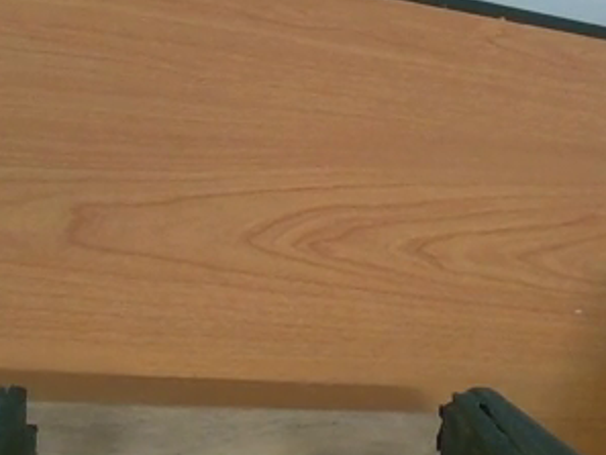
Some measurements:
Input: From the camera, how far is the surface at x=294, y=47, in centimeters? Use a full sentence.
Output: From the lens, the surface at x=294, y=47 is about 49.3 centimeters away.
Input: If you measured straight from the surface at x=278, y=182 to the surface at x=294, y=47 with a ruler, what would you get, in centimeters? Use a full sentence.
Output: The 3D distance between the surface at x=278, y=182 and the surface at x=294, y=47 comes to 10.2 centimeters.
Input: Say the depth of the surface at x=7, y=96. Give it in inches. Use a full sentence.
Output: Relative to the camera, the surface at x=7, y=96 sits at a depth of 15.6 inches.
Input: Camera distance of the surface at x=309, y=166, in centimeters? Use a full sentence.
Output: From the viewpoint of this photo, the surface at x=309, y=166 is 45.3 centimeters away.
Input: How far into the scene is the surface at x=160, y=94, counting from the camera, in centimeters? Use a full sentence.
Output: The distance between the lens and the surface at x=160, y=94 is 43.6 centimeters.
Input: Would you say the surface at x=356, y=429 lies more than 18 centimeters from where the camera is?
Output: Yes
